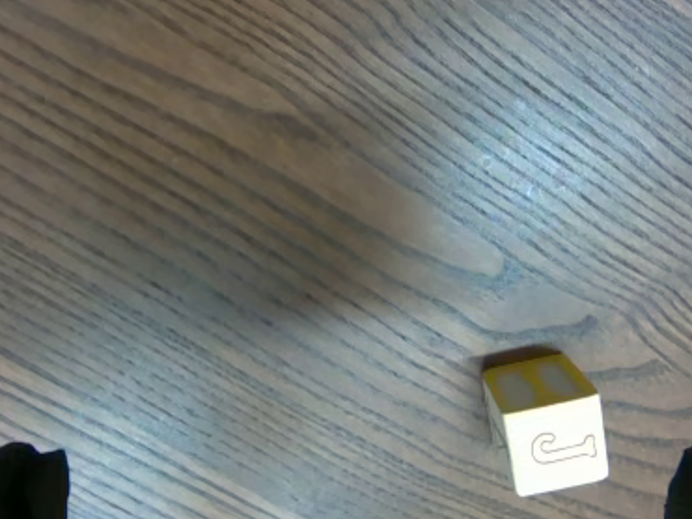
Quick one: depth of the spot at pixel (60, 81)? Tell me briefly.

I'd say 181 millimeters.

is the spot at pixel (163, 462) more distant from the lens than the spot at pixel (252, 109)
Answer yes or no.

Yes.

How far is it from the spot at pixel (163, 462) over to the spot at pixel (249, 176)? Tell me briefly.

Roughly 108 millimeters in a straight line.

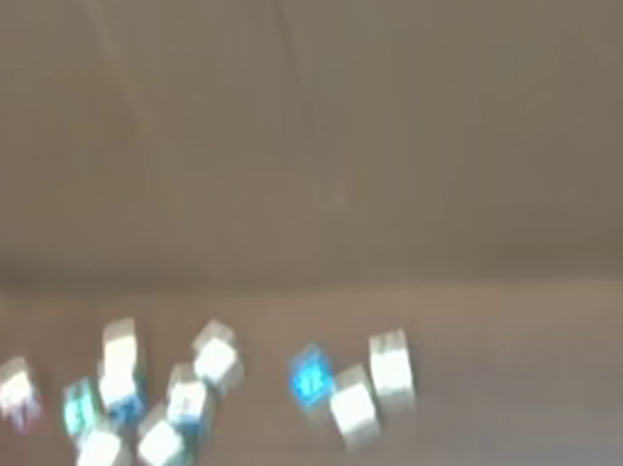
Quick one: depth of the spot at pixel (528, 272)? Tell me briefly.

I'd say 712 millimeters.

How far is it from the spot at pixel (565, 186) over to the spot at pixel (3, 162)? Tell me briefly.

Roughly 496 millimeters in a straight line.

